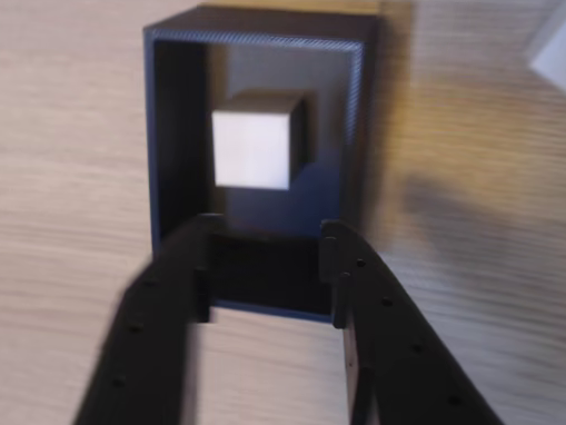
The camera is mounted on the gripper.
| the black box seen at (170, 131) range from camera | 0.13 m. |
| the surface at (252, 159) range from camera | 0.13 m. |
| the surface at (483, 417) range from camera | 0.07 m. |
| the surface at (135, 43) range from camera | 0.15 m. |
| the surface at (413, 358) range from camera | 0.08 m. |
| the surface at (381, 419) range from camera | 0.07 m. |
